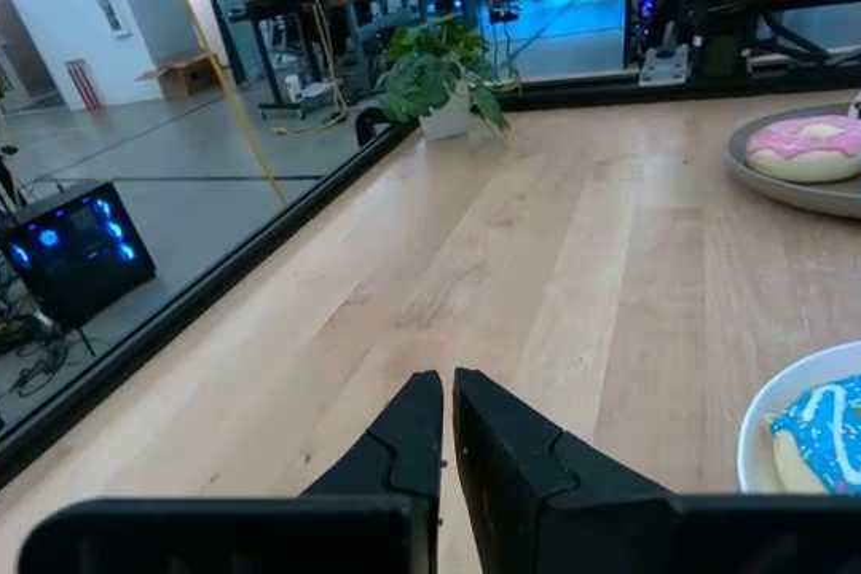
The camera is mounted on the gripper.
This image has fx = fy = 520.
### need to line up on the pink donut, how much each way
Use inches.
Right by 11.8 inches / up by 1.0 inches

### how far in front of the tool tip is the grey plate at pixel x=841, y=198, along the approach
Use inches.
9.6 inches

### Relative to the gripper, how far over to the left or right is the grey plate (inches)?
Right by 11.2 inches

